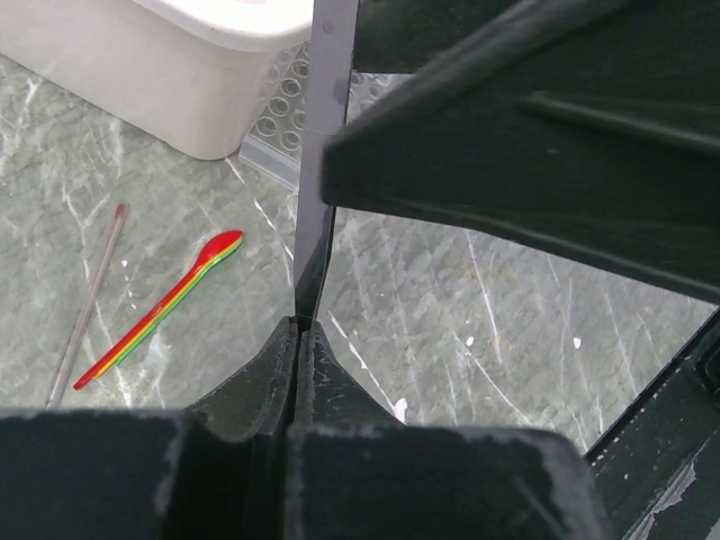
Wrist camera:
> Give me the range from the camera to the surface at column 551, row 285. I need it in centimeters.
It's 43.4 cm away.
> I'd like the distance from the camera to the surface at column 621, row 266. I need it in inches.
Close to 3.2 in.
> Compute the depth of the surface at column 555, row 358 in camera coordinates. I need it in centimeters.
Maybe 42.0 cm.
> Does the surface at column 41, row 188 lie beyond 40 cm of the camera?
no
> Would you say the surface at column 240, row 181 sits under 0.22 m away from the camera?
no
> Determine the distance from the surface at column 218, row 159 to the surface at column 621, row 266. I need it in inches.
I'd say 12.4 in.
